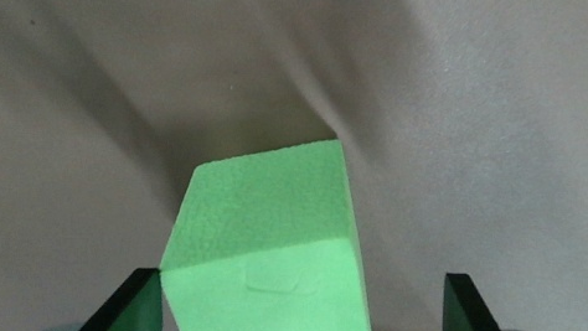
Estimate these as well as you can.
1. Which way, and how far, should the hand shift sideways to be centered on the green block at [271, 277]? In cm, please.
Best guess: 0.8 cm to the left.
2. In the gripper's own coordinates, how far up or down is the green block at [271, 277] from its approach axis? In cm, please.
Should be 1.5 cm up.
